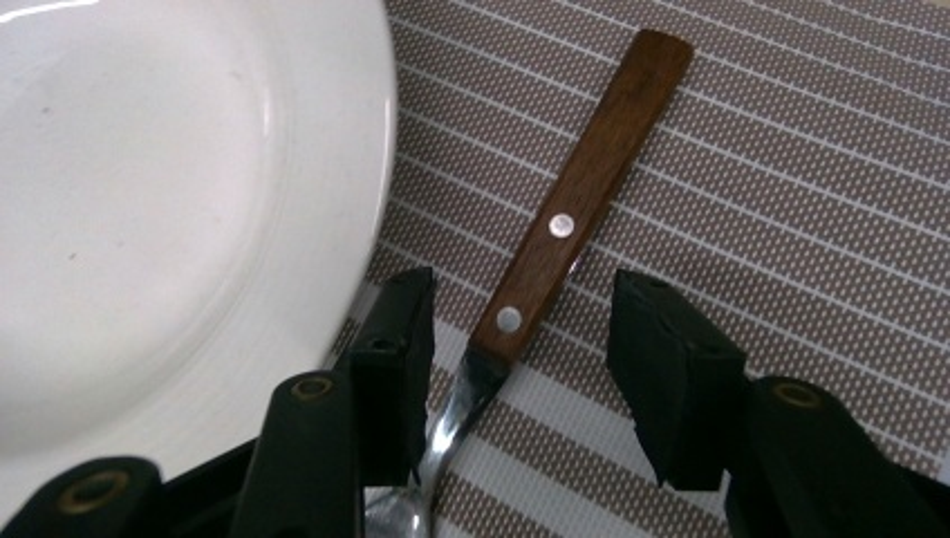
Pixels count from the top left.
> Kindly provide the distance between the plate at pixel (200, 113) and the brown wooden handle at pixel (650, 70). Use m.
0.134 meters
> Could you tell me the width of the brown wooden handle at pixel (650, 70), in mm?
15 millimeters
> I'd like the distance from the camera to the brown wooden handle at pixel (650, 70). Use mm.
132 millimeters
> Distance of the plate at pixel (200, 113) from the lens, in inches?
5.9 inches
